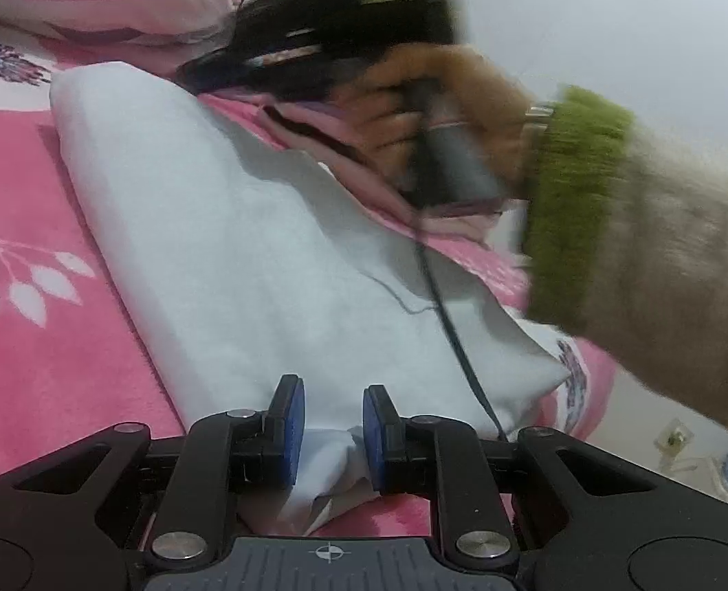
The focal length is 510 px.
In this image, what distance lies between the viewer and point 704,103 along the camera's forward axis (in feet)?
3.605

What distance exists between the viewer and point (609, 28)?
47.32 inches

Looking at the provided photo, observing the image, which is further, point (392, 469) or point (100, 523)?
point (392, 469)

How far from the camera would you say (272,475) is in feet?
0.306

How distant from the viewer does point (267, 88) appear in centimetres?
31.3

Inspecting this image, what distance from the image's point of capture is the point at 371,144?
0.263 meters

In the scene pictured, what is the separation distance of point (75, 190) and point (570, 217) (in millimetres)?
219

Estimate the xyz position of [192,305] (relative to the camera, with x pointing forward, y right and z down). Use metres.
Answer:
(0.158, -0.054, 0.003)

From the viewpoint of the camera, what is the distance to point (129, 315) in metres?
0.156

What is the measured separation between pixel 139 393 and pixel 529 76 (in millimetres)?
1466

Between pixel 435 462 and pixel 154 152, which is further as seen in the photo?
pixel 154 152

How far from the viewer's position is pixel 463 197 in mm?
243

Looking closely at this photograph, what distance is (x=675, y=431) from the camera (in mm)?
1175

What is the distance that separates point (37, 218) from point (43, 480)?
138 mm

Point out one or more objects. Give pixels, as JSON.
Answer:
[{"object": "white garment", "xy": [247, 251]}, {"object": "green-cuffed fleecy sleeve", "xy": [708, 264]}]

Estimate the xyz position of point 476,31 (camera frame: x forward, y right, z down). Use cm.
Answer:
(139.2, 34.9, -79.1)

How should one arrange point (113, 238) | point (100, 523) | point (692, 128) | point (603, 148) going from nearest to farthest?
1. point (100, 523)
2. point (113, 238)
3. point (603, 148)
4. point (692, 128)

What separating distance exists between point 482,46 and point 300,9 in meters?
1.355
